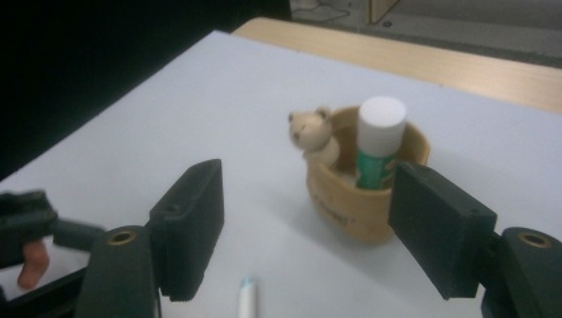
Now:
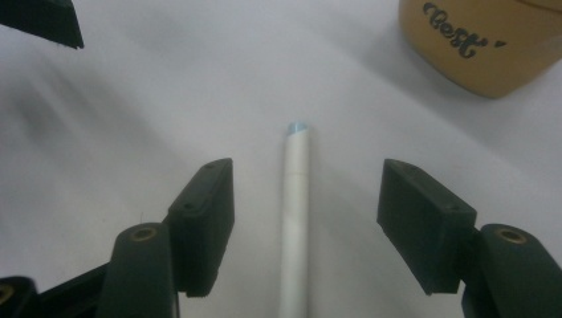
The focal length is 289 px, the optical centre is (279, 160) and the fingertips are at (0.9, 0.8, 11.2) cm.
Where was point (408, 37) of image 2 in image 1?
[317, 209]
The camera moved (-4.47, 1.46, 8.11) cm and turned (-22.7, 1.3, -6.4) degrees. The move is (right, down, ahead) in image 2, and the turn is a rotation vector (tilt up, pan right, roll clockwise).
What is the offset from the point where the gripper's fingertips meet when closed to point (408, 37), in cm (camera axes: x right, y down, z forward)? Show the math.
In image 1: (317, 209)
Lens distortion: small
With the camera's turn undone = (317, 209) rotated by (22.7, -1.3, 6.4) degrees = (311, 97)
Shift in x = 311 - 408 = -97 px
Pixels from centre = 311 - 279 = 32 px
Depth = (focal length * move right - pixels from centre * move ahead) / shift = (289 * (-4.47) - 32 * 8.11) / (-97) = (-1291.83 - 259.52) / (-97) = -1551.35 / (-97) = 16.0 cm
Right of the camera = (x - centre x) * depth / focal length = (408 - 279) * 16.0 / 289 = 7.1 cm
Down from the camera = (y - centre y) * depth / focal length = (37 - 160) * 16.0 / 289 = -6.8 cm
From the fingertips = (right, down, depth) - fingertips = (7.1, -6.8, 16.0) - (0.9, 0.8, 11.2) = (6.2, -7.6, 4.8) cm
Would closing now pinch that exact spot? no
